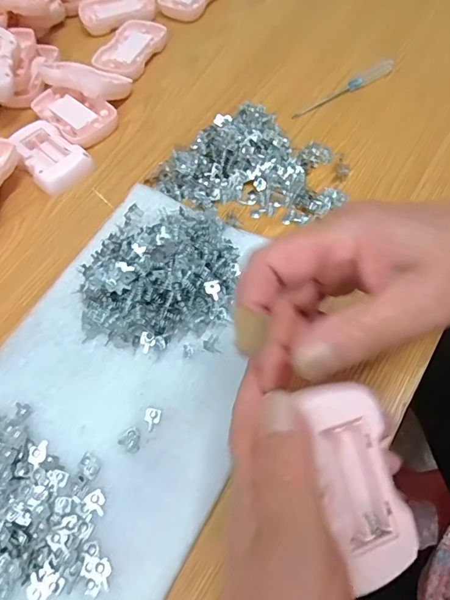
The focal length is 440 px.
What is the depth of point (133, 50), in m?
0.483
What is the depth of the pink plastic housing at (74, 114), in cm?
43.9
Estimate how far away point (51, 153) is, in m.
0.405
